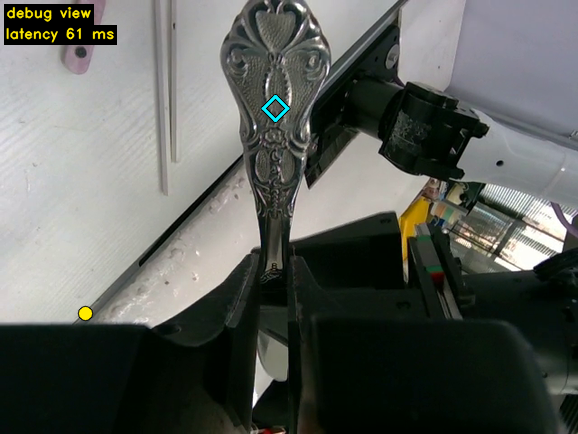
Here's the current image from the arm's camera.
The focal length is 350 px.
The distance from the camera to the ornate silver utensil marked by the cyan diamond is 9.0 centimeters.
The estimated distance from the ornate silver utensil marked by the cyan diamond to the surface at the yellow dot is 27.9 centimeters.
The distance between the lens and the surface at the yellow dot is 29.1 centimeters.
